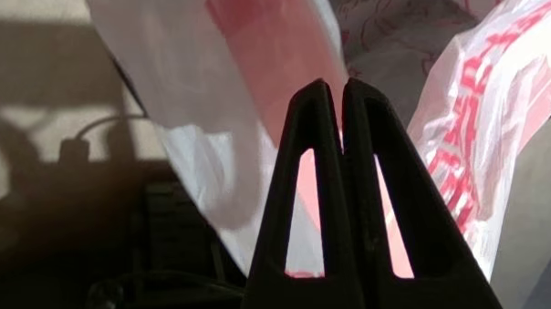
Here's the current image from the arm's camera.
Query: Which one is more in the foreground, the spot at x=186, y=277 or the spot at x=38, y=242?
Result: the spot at x=186, y=277
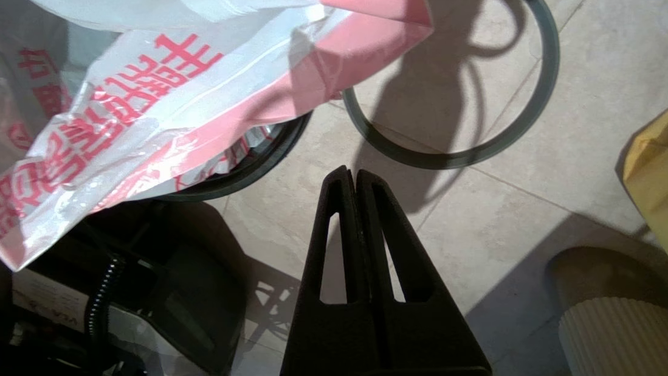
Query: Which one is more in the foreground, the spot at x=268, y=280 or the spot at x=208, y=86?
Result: the spot at x=208, y=86
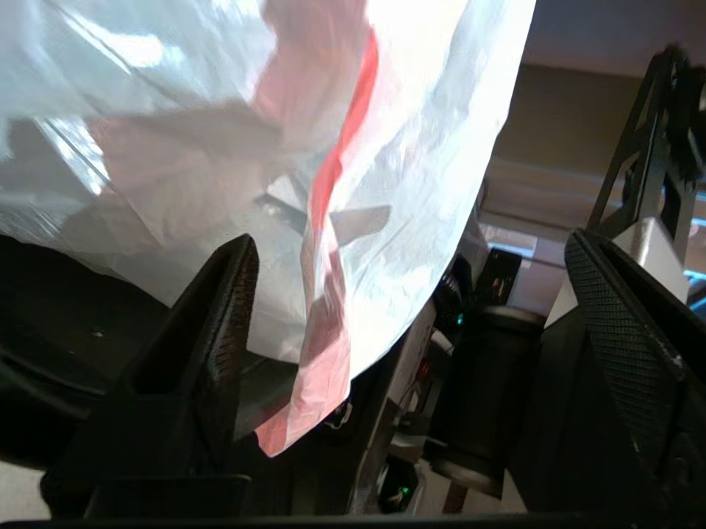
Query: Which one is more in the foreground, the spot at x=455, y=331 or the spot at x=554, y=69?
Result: the spot at x=455, y=331
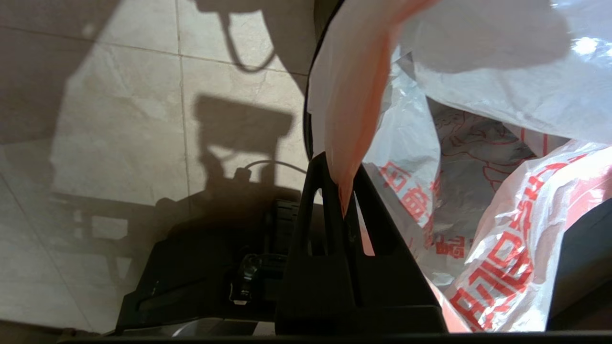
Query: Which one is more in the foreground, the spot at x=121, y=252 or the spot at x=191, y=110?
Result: the spot at x=191, y=110
